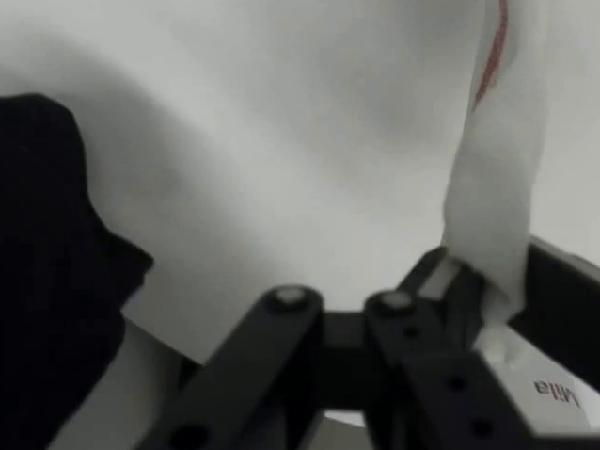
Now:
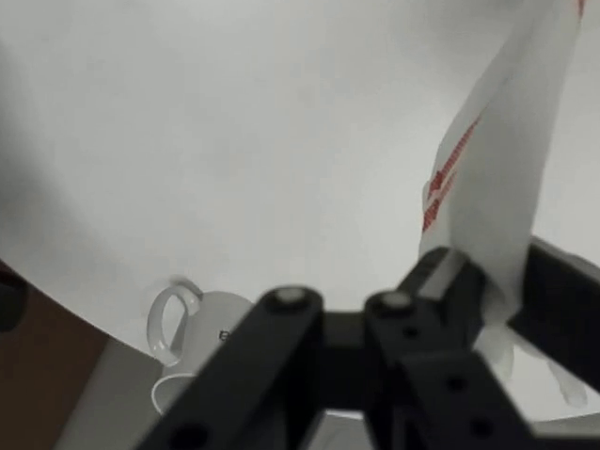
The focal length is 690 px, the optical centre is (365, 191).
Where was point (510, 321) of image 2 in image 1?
on the gripper
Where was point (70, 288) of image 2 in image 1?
hidden
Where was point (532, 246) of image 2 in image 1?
on the gripper
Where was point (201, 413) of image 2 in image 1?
on the gripper
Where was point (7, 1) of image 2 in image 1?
[216, 82]
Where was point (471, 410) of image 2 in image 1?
on the gripper
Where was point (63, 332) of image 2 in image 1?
hidden
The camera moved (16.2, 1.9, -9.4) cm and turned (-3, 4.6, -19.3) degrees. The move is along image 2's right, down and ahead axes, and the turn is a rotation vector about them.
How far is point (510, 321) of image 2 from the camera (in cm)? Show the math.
In image 1: it moves with the camera, so can't triangulate
Estimated depth ≈ 12.2 cm
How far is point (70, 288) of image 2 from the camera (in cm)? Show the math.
In image 1: hidden, so can't triangulate
Estimated depth ≈ 66.5 cm
